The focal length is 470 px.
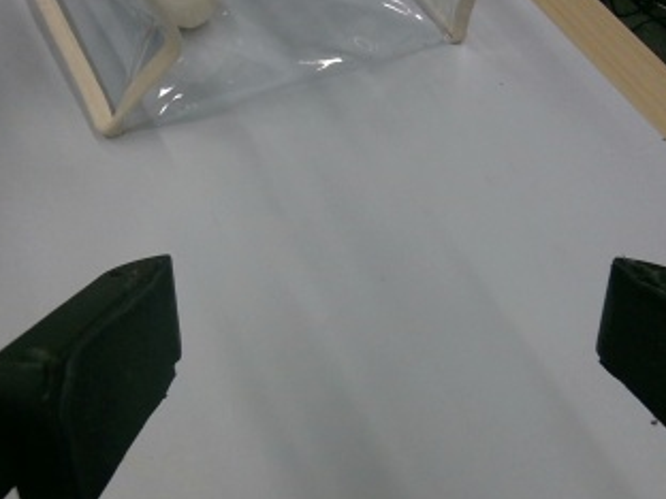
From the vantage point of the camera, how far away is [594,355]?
0.231 m

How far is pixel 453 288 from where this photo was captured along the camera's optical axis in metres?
0.239

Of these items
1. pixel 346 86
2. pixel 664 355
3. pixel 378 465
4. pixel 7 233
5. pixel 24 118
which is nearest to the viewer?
pixel 664 355

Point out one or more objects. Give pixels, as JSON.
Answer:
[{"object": "ball", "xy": [182, 5]}]

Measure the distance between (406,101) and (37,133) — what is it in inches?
8.31

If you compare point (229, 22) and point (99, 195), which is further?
point (229, 22)

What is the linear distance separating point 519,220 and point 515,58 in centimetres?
13.8

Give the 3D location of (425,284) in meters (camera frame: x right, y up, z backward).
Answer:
(0.048, -0.018, -0.237)

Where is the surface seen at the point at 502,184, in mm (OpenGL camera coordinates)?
(101, 39, -273)

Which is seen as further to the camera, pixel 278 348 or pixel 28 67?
pixel 28 67

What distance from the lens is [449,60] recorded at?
31.6 cm

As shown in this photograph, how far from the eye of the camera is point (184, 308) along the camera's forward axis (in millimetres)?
217

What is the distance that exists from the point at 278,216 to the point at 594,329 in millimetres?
176

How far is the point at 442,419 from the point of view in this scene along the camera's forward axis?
20.9cm

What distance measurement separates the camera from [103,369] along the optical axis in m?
0.067

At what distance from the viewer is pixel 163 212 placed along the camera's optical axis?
0.238 meters

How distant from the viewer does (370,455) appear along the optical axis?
0.198 meters

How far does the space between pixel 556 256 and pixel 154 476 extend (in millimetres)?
224
